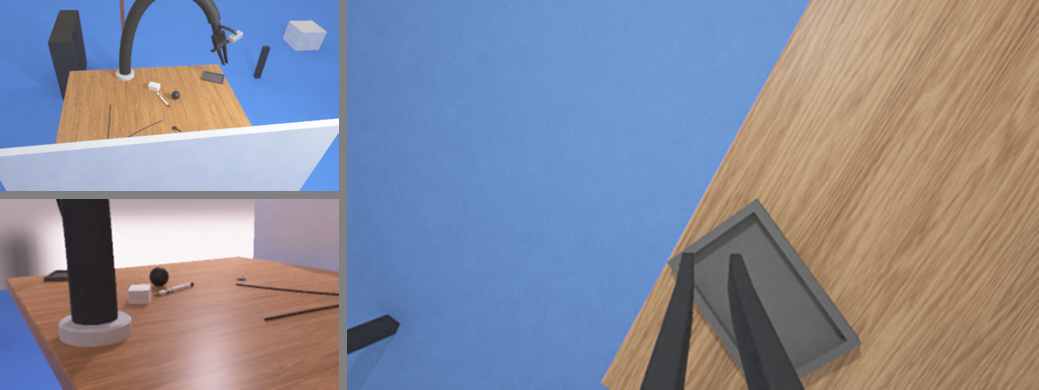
The actual distance between the spot at pixel (663, 99) and the tray at (777, 286) is close to 931 mm.
The camera sees the spot at pixel (392, 198) at a depth of 1363 mm.
In this photo, of the spot at pixel (635, 300) and the tray at (777, 286), the one closer to the camera is the tray at (777, 286).
The camera is separated from the spot at pixel (522, 181) by 1242 mm.
The depth at the spot at pixel (663, 99) is 1120 mm.
Between the spot at pixel (635, 300) and the spot at pixel (578, 37), the distance is 799 mm.
The camera sees the spot at pixel (578, 37) at a depth of 1164 mm.
